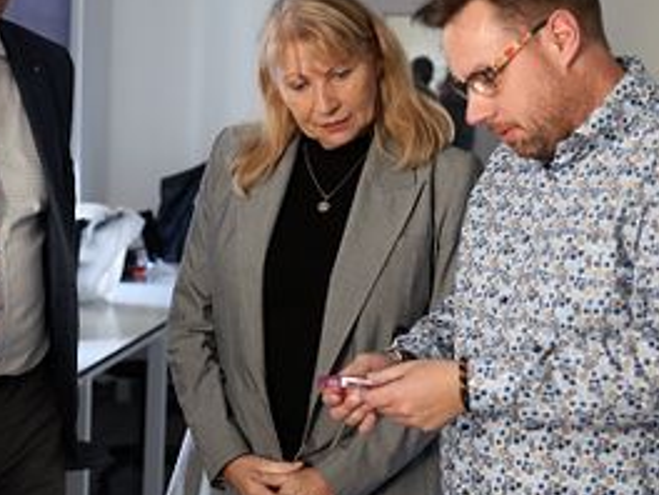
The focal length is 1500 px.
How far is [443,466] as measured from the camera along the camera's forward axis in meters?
2.03

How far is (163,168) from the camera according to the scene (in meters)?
7.10

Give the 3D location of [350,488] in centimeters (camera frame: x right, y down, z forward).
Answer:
(3, 34, 219)

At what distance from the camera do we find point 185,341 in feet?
7.65

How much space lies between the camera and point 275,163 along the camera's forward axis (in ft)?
7.60

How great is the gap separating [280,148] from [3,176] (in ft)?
1.46

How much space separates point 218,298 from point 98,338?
6.23ft

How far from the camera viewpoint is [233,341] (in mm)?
2304

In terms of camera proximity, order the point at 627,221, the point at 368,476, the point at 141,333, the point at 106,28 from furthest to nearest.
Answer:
1. the point at 106,28
2. the point at 141,333
3. the point at 368,476
4. the point at 627,221

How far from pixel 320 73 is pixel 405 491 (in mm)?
630

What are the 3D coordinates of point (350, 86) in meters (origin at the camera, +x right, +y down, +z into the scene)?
(0.03, -0.24, 2.26)

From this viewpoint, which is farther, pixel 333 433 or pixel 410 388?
pixel 333 433

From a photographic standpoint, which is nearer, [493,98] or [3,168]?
[493,98]

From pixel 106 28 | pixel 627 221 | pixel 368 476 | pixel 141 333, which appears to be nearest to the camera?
pixel 627 221

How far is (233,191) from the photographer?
2.33m

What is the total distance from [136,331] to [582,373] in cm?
273

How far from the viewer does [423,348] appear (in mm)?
2145

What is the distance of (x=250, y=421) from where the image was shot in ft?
7.50

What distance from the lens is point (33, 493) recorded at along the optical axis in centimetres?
239

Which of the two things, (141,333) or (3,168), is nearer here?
(3,168)

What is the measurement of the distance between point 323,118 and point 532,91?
53cm

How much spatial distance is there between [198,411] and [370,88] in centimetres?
56

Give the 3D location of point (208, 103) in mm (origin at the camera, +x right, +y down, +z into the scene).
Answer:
(-574, -679, 7058)
